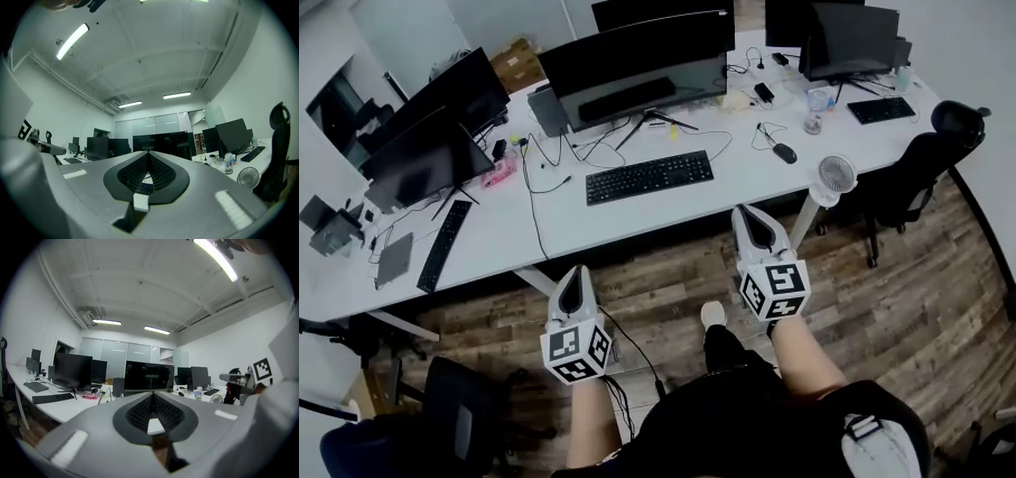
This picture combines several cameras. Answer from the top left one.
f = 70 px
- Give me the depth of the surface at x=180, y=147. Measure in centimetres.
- Roughly 64.2 cm.
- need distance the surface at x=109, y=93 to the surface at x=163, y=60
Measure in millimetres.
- Roughly 2942 mm.
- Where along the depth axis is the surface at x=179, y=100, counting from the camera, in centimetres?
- Roughly 342.5 cm.
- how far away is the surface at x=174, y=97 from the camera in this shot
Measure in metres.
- Roughly 3.530 m.
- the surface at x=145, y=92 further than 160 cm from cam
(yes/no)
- Yes.
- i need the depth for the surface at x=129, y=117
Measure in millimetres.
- Roughly 3809 mm.
